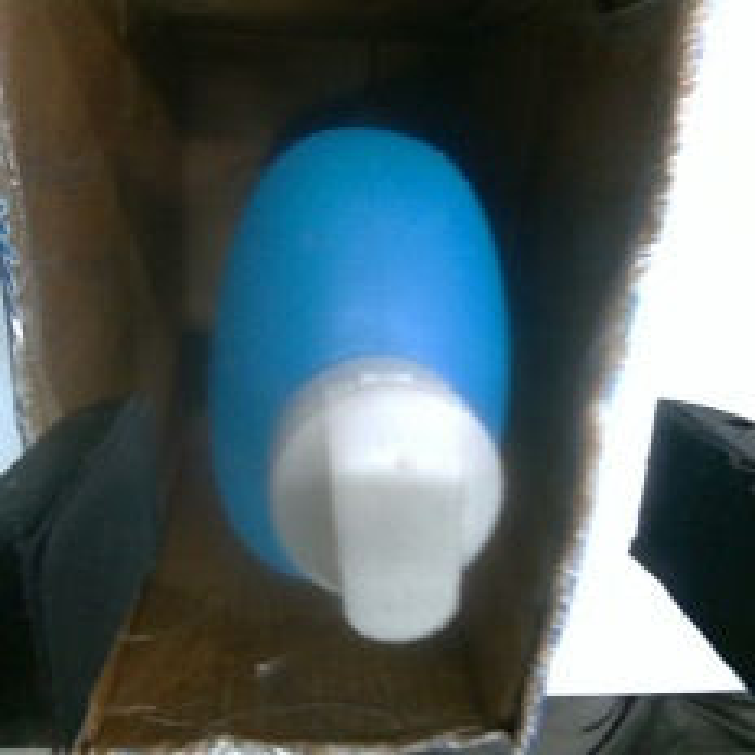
Does the white cap at 385,483 measure under 1.7 cm across? (Y/N) N
Which horizontal direction in the frame leads the bottle to the cardboard box at 232,632? Left
Locate the white cap at 385,483 first; is the cardboard box at 232,632 on its left or right side in the image? Left
